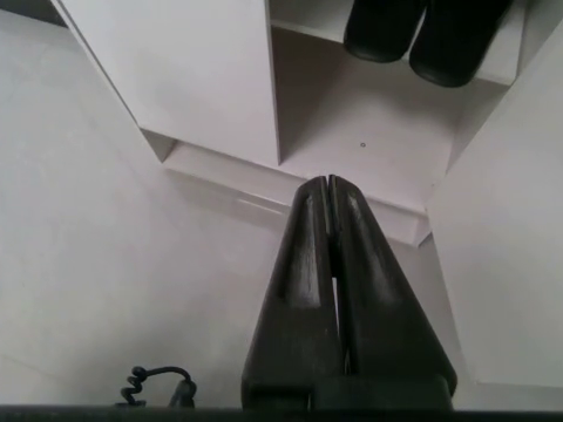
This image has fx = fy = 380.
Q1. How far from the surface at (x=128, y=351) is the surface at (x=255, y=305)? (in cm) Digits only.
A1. 24.7

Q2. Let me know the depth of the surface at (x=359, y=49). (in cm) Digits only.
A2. 45.6

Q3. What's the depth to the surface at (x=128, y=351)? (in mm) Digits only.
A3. 712

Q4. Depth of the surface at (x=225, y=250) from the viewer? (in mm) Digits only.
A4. 752

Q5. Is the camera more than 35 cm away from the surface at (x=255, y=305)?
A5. Yes

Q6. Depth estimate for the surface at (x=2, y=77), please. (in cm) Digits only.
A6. 99.0

